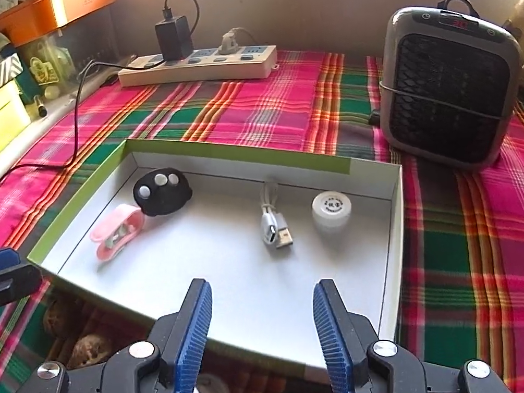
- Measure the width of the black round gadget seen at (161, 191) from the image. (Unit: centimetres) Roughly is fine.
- 4 centimetres
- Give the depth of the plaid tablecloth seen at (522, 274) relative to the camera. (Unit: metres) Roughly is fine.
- 0.17 metres
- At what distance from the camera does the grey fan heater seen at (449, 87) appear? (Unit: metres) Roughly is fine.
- 0.20 metres
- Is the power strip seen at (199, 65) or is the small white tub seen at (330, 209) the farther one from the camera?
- The power strip
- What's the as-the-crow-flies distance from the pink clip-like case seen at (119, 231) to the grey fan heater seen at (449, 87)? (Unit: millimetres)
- 277 millimetres
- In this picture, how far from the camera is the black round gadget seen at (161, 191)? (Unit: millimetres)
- 243 millimetres
